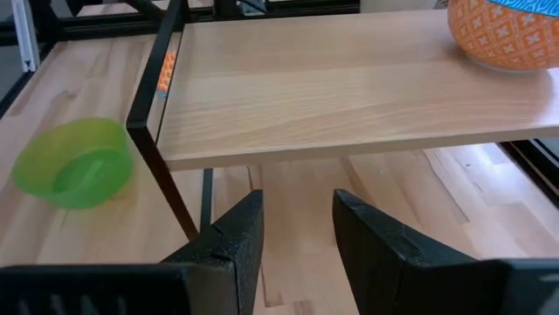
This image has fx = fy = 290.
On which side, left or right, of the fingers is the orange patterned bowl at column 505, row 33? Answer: Right
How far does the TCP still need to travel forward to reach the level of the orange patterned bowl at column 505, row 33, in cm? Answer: Around 12.8 cm
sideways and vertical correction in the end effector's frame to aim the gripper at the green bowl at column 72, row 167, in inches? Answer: 10.9 in left / 3.3 in down
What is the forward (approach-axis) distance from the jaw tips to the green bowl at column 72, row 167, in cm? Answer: Around 24.1 cm
